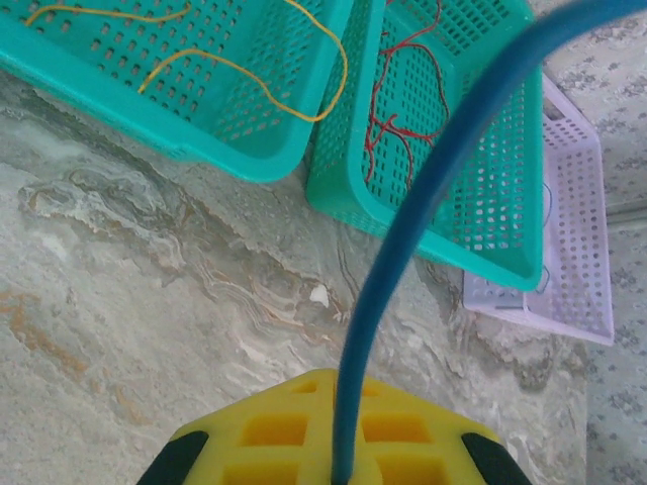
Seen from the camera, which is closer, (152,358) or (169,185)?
(152,358)

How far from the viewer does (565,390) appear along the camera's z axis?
618 mm

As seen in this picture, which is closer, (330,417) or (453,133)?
(453,133)

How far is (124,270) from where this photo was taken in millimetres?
259

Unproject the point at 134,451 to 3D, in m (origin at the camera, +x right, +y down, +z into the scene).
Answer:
(-0.122, 0.132, 0.248)

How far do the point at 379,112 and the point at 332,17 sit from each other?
0.576 feet

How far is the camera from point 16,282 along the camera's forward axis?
0.734 ft

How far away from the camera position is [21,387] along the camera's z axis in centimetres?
21.9

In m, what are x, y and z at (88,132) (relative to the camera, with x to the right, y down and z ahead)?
(-0.157, -0.072, 0.257)

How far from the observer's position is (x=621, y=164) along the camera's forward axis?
0.689 meters

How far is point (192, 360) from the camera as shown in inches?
10.93

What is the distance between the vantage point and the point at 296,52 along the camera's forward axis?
0.883 ft

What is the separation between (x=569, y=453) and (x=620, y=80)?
0.549 meters

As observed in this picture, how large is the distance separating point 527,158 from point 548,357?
0.336m

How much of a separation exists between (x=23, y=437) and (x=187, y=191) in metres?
0.176

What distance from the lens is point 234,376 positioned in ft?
0.967

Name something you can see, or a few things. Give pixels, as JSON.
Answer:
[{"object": "blue cable", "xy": [404, 232]}]

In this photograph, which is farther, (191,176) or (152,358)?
(191,176)
